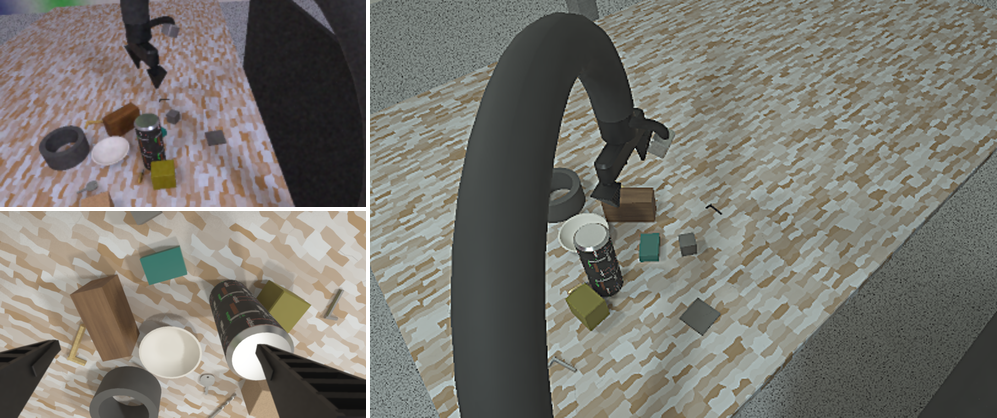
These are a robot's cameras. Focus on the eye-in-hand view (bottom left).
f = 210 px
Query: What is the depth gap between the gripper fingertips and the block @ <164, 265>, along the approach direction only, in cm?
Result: About 17 centimetres
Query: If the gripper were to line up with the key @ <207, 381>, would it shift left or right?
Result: Right
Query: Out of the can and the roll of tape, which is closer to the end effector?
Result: The can
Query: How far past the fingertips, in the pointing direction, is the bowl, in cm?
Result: About 18 centimetres
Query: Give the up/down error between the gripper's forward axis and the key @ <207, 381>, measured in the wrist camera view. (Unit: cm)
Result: 19 centimetres down
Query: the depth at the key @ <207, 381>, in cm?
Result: About 34 centimetres
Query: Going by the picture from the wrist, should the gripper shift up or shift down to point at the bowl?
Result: Down
